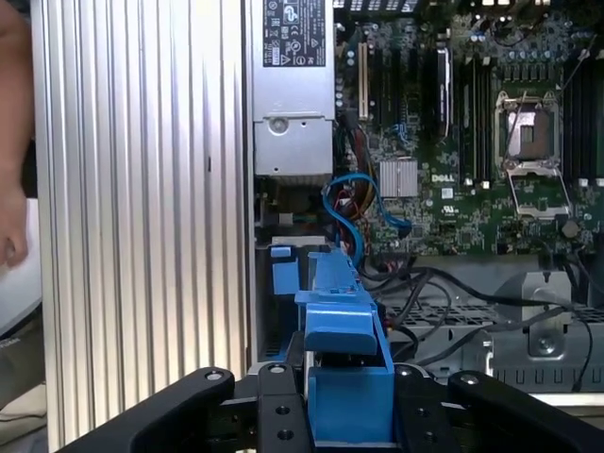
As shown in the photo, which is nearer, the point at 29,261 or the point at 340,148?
the point at 340,148

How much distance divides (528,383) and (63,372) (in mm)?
539

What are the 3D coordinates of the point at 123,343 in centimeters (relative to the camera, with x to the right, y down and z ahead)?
(-22.3, 14.1, 46.4)

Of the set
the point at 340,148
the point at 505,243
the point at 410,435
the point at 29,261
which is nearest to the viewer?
the point at 410,435

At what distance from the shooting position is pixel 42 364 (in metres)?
0.518

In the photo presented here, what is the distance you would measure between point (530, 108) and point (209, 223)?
409 millimetres

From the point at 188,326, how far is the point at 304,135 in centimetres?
29.5

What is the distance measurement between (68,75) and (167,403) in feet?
1.653

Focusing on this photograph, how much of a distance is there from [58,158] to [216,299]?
0.265m

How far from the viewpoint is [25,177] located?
52.7cm

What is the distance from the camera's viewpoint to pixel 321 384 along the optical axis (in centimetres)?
10.8

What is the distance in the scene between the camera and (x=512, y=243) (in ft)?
1.457

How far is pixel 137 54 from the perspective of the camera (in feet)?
1.504

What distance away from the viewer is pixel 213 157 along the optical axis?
46.3 cm

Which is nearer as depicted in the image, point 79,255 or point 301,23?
point 301,23

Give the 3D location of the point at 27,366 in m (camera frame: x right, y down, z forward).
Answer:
(-0.369, 0.183, 0.499)

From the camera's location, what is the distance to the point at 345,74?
432 millimetres

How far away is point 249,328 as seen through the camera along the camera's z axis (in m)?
0.303

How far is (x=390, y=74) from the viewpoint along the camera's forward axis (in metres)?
0.436

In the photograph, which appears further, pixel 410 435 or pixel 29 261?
pixel 29 261

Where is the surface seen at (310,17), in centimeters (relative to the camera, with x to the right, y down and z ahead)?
(0.7, -16.9, 29.4)

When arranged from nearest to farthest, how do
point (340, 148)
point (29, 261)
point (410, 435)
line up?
point (410, 435) → point (340, 148) → point (29, 261)

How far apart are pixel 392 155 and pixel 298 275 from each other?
209mm
